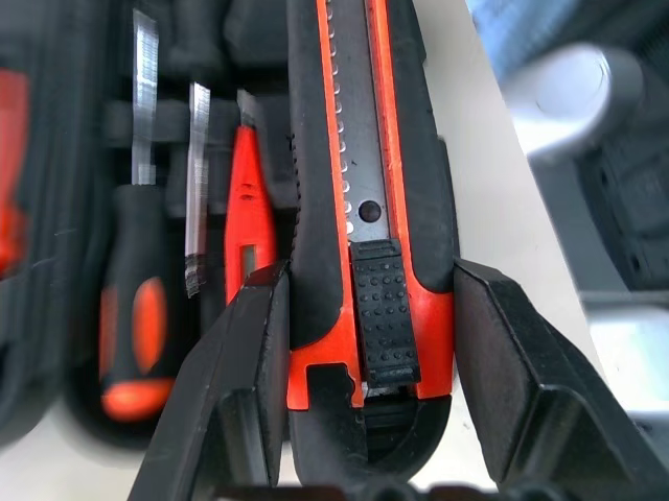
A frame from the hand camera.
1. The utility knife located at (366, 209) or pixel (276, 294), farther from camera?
the utility knife located at (366, 209)
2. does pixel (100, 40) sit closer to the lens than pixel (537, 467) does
no
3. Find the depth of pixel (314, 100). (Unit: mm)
111 mm
